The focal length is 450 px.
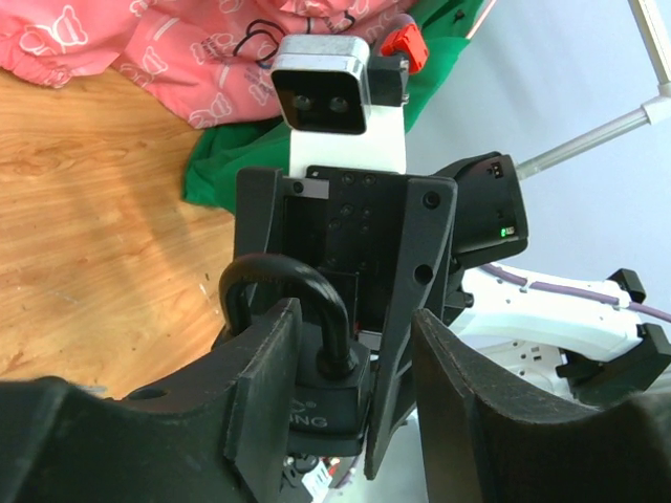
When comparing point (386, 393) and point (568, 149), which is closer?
point (386, 393)

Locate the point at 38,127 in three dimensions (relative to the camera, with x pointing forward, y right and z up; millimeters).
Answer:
(460, -295, 123)

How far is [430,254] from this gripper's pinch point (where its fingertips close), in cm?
6.0

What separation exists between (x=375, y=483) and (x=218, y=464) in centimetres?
72.5

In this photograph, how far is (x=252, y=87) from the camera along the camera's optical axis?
2.219ft

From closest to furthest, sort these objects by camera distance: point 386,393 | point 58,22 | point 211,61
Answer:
point 386,393, point 58,22, point 211,61

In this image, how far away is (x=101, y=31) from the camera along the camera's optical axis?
0.430 m

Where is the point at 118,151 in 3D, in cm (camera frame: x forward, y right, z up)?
(53.0, -24.8, 11.5)

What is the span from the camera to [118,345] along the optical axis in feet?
1.457

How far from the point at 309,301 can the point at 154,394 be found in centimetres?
6.2

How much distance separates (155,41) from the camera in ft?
1.860

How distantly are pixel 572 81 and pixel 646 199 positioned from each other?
0.703ft

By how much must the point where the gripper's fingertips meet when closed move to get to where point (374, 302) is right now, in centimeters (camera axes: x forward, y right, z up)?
(8.3, 1.4, -0.6)

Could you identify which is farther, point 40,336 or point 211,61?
point 211,61

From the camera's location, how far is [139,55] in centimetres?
55.9

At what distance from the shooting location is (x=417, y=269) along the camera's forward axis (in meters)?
0.196

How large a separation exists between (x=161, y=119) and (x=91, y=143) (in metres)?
0.123

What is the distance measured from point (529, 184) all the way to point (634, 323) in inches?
14.83

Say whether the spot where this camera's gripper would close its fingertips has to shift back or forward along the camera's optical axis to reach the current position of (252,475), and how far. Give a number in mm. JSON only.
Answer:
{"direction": "back", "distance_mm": 70}

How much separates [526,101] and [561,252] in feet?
0.821

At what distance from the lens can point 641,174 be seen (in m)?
0.657

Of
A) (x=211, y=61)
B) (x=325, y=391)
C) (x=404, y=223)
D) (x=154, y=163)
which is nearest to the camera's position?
(x=325, y=391)

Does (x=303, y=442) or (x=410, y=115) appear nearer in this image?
(x=303, y=442)

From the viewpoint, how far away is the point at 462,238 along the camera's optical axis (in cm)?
28.5

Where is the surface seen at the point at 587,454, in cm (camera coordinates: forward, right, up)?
(3.7, 2.2, -1.7)

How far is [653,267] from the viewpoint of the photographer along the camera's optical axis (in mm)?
687

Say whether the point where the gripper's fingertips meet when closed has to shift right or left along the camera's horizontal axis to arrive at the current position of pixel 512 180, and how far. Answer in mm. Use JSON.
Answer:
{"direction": "right", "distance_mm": 101}
